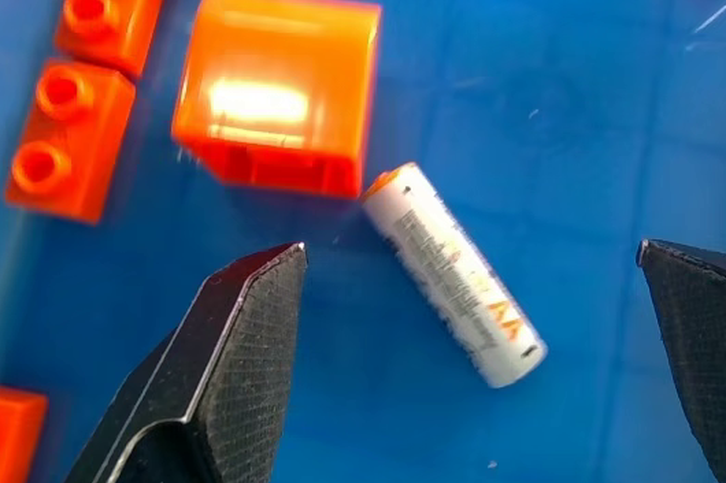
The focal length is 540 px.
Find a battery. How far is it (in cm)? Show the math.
Pixel: (454, 275)
Endpoints: (380, 174), (525, 376)
Size in pixels = sqrt((525 - 380)**2 + (376 - 174)**2) = 249 px
True size ~ 5.6 cm
Distance from the camera = focal length * true size / size in pixels = 540 * 5.6 / 249 = 12.1 cm
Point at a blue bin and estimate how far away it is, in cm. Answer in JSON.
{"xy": [619, 107], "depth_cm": 14.6}
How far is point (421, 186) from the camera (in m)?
0.12
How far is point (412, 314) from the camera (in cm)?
13.3
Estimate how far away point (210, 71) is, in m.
0.10
